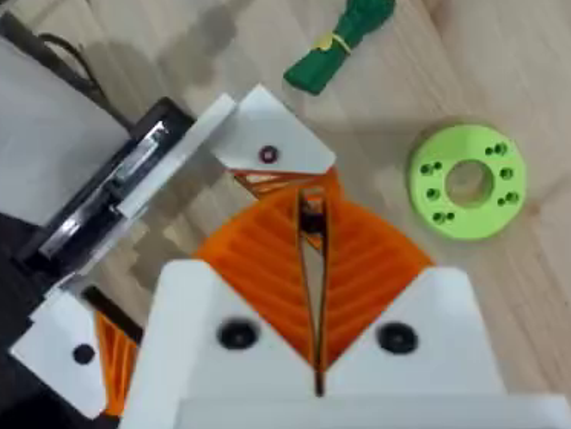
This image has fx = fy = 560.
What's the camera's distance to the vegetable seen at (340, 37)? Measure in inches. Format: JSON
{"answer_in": 15.8}
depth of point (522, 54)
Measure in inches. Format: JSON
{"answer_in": 16.6}
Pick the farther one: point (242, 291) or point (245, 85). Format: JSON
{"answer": "point (245, 85)"}
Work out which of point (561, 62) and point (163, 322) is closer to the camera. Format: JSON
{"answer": "point (163, 322)"}
